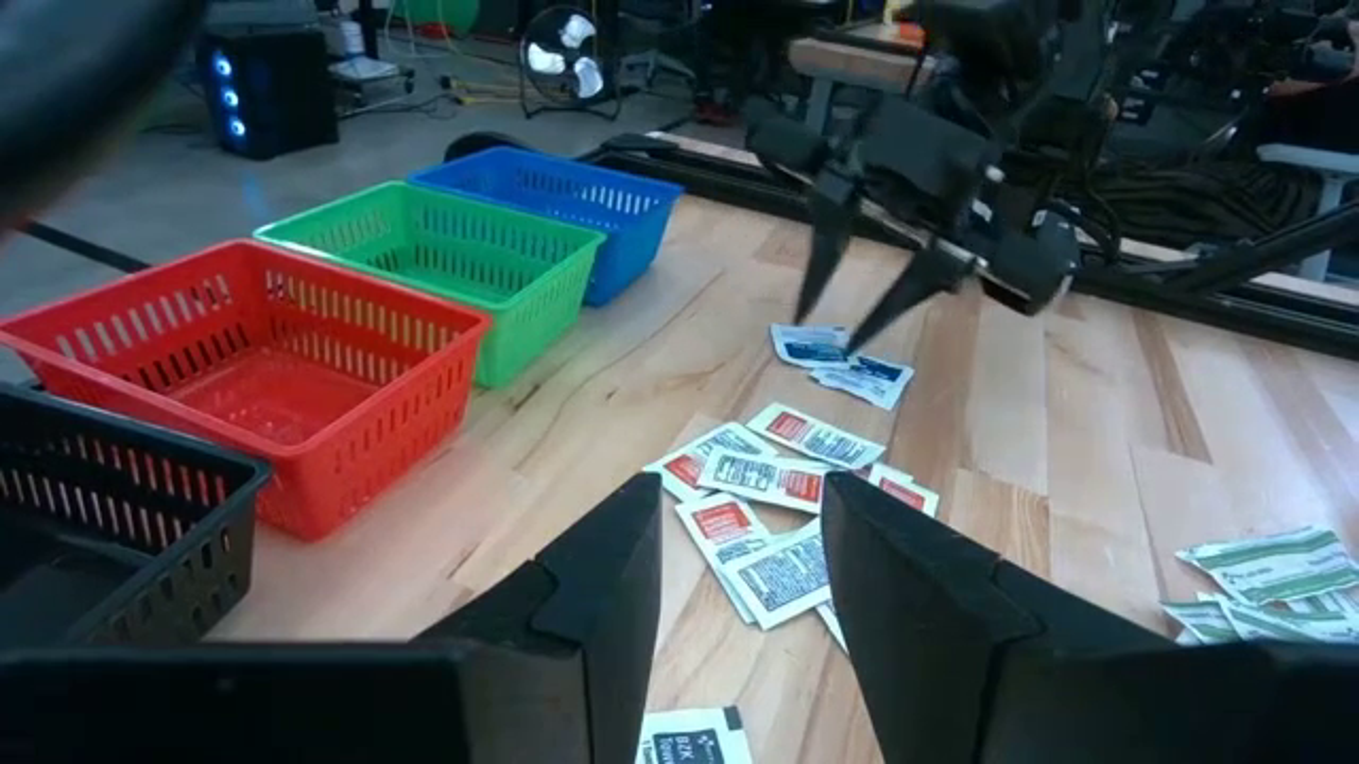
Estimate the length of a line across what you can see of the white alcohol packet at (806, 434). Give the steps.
Actual span ≈ 6.3 cm
Opposite edges: (757, 414), (873, 462)
Span in pixels = √((873 - 757)² + (462 - 414)²) = 126 px
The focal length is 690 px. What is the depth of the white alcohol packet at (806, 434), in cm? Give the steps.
Distance = focal length · actual span / span in pixels = 690 · 6.3 / 126 = 34.5 cm
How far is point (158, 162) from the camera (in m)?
2.963
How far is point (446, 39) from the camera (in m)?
5.078
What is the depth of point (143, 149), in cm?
306.7
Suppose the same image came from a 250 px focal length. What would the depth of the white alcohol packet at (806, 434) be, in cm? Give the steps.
Distance = focal length · actual span / span in pixels = 250 · 6.3 / 126 = 12.5 cm
